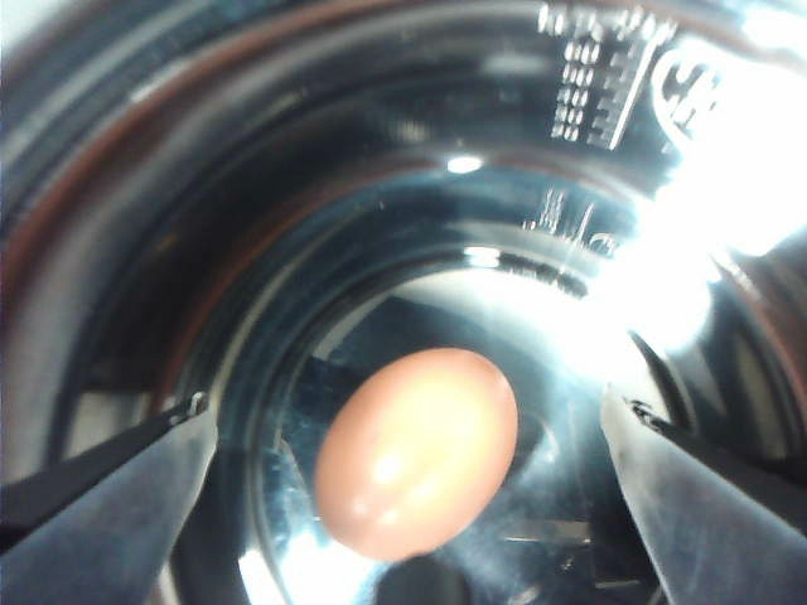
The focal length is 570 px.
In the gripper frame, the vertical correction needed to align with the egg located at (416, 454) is 5 millimetres down.
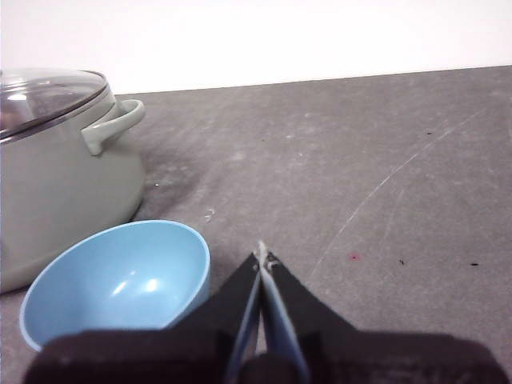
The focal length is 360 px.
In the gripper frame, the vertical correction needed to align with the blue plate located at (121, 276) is 93 millimetres down.
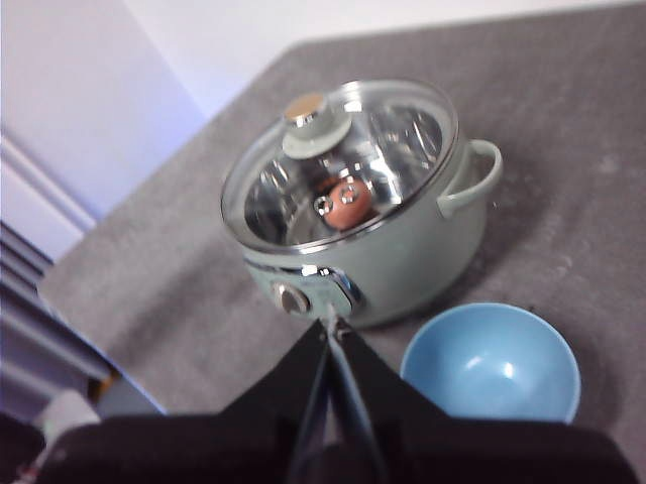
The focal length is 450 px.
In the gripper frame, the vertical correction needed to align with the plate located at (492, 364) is 150 millimetres down.
